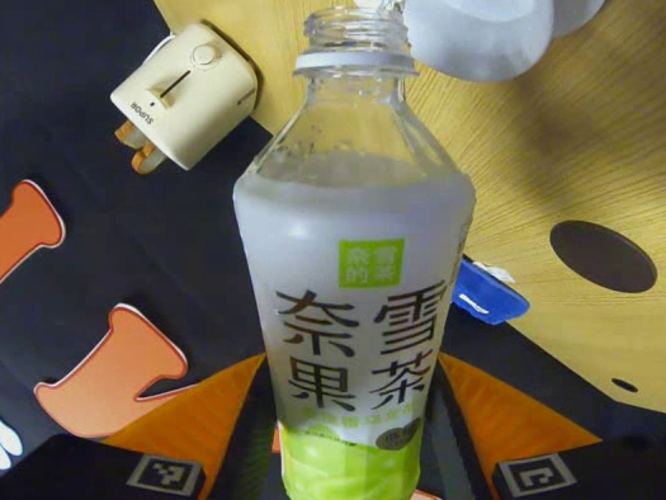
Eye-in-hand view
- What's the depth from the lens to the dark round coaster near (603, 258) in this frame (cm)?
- ~28.6 cm
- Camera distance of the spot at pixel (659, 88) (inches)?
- ~5.0 in
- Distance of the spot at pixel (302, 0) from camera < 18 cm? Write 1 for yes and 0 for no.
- 0
